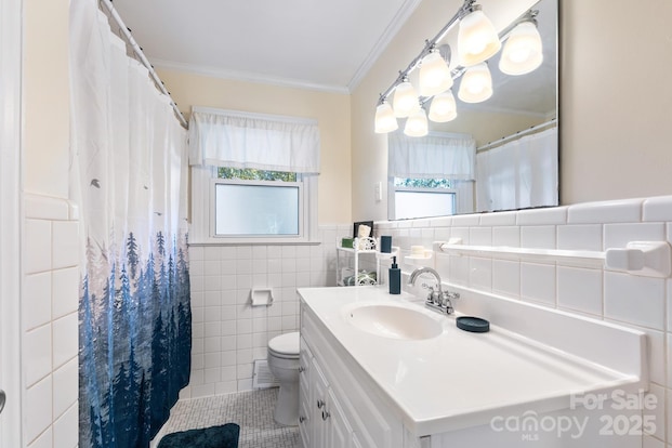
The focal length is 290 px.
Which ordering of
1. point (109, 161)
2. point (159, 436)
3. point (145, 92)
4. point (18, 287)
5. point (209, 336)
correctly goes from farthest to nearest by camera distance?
point (209, 336) → point (159, 436) → point (145, 92) → point (109, 161) → point (18, 287)

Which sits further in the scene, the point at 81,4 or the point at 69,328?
the point at 81,4

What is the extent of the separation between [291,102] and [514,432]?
7.65 feet

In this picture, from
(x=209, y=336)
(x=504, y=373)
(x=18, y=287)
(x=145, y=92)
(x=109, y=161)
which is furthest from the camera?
(x=209, y=336)

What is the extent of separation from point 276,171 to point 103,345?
1.57 meters

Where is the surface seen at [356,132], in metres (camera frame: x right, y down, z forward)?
(0.16, -0.73, 2.28)

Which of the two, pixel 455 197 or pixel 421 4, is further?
pixel 421 4

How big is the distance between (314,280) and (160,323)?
110 cm

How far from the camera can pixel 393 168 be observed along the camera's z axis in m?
1.68

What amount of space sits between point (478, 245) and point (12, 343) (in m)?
1.24

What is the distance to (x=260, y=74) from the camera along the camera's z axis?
2.17 meters

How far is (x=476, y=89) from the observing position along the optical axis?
1070 mm

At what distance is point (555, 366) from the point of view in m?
0.68

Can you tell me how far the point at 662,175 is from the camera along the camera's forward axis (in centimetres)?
60

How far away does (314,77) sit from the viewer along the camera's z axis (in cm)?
223

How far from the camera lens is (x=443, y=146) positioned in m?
1.28

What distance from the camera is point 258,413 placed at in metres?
1.88

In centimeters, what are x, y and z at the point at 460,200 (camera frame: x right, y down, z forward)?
(51, -10, 118)

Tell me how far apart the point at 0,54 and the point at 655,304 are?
4.42 ft

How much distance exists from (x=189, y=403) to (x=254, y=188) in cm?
159

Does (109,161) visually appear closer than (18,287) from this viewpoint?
No

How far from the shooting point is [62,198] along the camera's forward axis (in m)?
0.67

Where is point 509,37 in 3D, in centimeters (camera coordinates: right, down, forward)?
(56, -60, 92)
